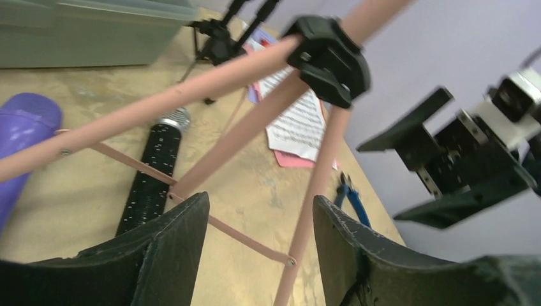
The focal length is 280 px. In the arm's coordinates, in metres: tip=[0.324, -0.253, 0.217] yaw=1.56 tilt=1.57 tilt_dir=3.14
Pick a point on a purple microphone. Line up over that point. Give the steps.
Purple microphone: at (30, 113)
Where the gripper would land: (138, 289)
Error right in the picture ≈ -0.147 m
Error up in the picture ≈ 0.105 m
Picture right, in the arm's axes = (cos(yaw), sin(yaw)) = (cos(1.56), sin(1.56)) = (0.011, 1.000)
Picture up, in the arm's axes = (-sin(yaw), cos(yaw)) = (-1.000, 0.011)
Move = error right × picture right + error up × picture up = -0.147 × (0.011, 1.000) + 0.105 × (-1.000, 0.011) = (-0.107, -0.146) m
Target = tip + move = (0.324, -0.253) + (-0.107, -0.146) = (0.217, -0.399) m
Distance to move = √((-0.107)² + (-0.146)²) = 0.181 m
Lined up already (within 0.02 m)? 0.181 ≥ 0.02, so no
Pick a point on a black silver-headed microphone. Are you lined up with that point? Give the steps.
Black silver-headed microphone: at (147, 197)
Where the gripper would land: (138, 289)
Error right in the picture ≈ -0.028 m (measured parallel to the ground, though from here the point appears right of the landing spot)
Error up in the picture ≈ 0.075 m
Picture right, in the arm's axes = (cos(yaw), sin(yaw)) = (cos(1.56), sin(1.56)) = (0.011, 1.000)
Picture up, in the arm's axes = (-sin(yaw), cos(yaw)) = (-1.000, 0.011)
Move = error right × picture right + error up × picture up = -0.028 × (0.011, 1.000) + 0.075 × (-1.000, 0.011) = (-0.075, -0.027) m
Target = tip + move = (0.324, -0.253) + (-0.075, -0.027) = (0.249, -0.280) m
Distance to move = √((-0.075)² + (-0.027)²) = 0.080 m
Lined up (within 0.02 m)? 0.080 ≥ 0.02, so no
